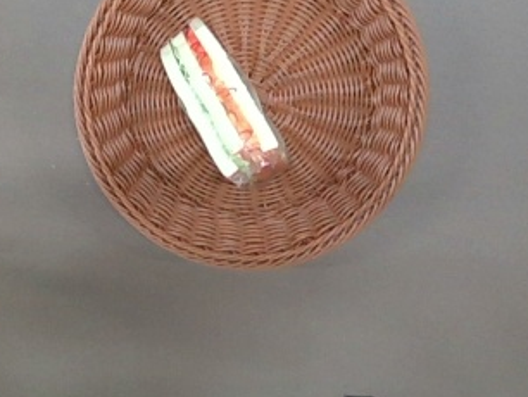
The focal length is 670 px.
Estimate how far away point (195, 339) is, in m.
0.674
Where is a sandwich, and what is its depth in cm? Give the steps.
Pixel: (223, 102)
Edges: (188, 118), (247, 85)
Span in pixels = √((247 - 188)² + (118 - 85)²) = 68 px
Real span ≈ 5.2 cm
Distance from the camera = focal length · real span / span in pixels = 670 · 5.2 / 68 = 51.2 cm
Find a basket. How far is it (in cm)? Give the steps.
Pixel: (333, 26)
Edges: (75, 91), (427, 91)
Span in pixels = 427 - 75 = 352 px
Real span ≈ 29.1 cm
Distance from the camera = focal length · real span / span in pixels = 670 · 29.1 / 352 = 55.4 cm
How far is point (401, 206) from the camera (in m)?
0.629
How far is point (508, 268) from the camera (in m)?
0.638
